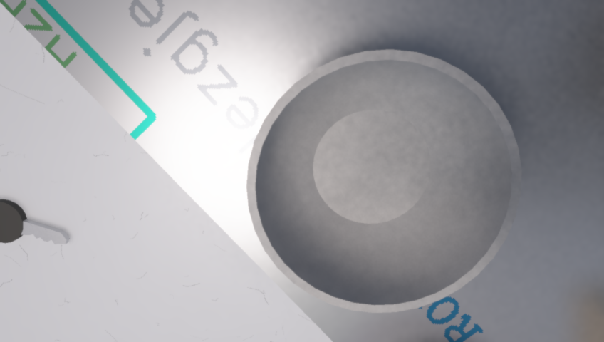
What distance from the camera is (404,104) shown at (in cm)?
16.6

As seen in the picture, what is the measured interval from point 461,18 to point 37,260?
0.20m

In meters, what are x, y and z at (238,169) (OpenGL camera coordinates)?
(-0.026, 0.000, -0.182)

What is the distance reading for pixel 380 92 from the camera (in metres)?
0.16

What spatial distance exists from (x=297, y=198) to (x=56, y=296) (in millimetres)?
122

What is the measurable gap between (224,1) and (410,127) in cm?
8.4

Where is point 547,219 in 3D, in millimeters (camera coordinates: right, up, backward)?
(99, -19, -182)

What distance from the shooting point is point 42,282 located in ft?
0.66

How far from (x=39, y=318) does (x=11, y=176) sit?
0.222ft

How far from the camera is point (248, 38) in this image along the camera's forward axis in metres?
0.17

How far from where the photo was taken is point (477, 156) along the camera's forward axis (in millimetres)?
158

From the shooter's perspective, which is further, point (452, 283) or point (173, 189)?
point (173, 189)

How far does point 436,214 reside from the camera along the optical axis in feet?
0.57

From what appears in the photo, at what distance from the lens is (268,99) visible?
0.574ft

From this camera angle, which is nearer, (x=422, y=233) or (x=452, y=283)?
(x=452, y=283)

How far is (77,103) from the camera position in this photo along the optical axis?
18.1 centimetres
